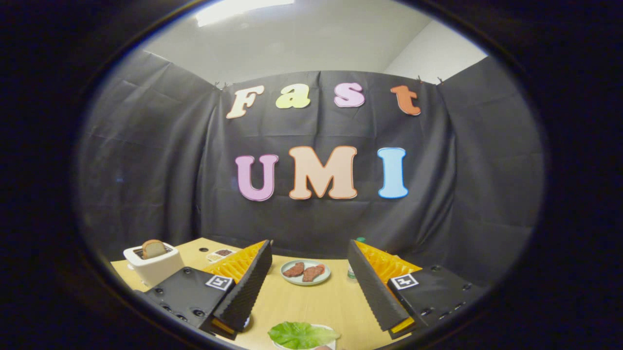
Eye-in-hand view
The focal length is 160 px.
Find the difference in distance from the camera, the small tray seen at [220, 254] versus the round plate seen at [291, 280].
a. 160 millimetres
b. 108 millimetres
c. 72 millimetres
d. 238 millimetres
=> b
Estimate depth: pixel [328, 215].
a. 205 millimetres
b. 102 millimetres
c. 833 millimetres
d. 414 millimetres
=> c
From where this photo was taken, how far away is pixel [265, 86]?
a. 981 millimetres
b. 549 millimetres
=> a
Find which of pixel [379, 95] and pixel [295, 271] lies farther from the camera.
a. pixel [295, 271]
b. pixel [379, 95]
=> b
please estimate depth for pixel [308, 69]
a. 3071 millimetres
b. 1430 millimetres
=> b
